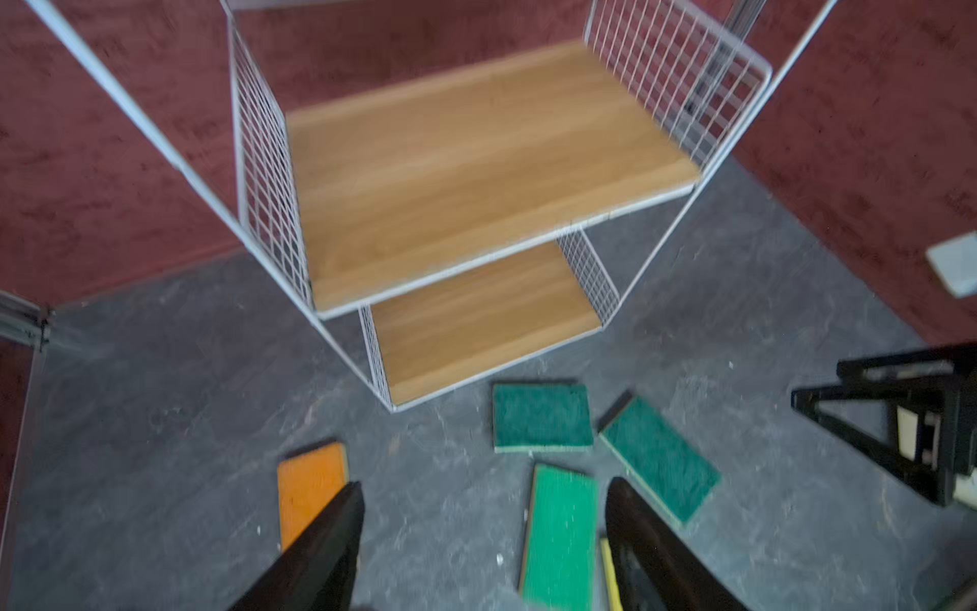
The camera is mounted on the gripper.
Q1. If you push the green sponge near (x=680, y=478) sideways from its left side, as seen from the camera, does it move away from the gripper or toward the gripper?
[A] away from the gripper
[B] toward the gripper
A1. A

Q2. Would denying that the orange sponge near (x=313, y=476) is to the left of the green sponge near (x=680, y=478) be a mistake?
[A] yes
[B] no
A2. A

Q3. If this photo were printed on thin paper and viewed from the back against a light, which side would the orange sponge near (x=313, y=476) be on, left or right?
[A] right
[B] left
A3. A

